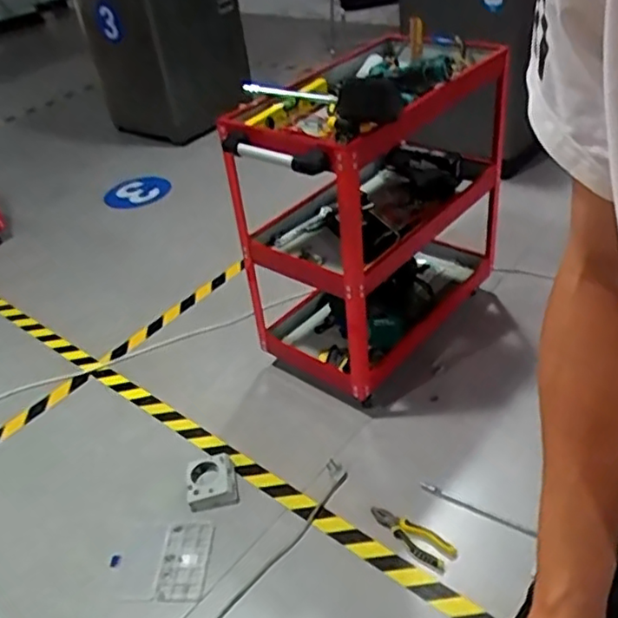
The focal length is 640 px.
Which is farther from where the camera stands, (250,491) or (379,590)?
(250,491)

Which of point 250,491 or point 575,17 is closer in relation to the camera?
point 575,17

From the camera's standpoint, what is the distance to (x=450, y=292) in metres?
1.762

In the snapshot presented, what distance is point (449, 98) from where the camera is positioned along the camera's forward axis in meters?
1.437

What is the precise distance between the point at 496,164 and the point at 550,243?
38.5 centimetres

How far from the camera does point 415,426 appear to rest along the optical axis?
1.540 m

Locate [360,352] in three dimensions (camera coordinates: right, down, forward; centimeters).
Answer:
(11.9, 10.1, 147.7)

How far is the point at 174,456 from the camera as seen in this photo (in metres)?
1.515

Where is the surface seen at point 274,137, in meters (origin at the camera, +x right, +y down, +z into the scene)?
(-0.071, -0.355, 1.326)

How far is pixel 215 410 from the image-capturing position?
1.642m

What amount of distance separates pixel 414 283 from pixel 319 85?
0.610 meters

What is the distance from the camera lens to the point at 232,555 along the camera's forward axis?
1.323m

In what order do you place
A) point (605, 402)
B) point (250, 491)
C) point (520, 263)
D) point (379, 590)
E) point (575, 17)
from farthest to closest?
point (520, 263), point (250, 491), point (379, 590), point (605, 402), point (575, 17)

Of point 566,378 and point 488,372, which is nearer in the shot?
point 566,378

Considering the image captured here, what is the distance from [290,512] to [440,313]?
670mm

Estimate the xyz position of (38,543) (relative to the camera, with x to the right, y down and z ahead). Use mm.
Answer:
(-577, 501, 1366)

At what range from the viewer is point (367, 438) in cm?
150.5

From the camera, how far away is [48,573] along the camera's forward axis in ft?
4.301

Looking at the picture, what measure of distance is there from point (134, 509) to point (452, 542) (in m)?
0.687

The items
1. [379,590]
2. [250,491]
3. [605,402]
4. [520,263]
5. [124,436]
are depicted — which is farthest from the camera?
[520,263]

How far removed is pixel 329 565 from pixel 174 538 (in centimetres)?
33.9

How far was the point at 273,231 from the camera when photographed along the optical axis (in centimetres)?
154.7

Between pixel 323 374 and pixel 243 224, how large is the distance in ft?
1.492
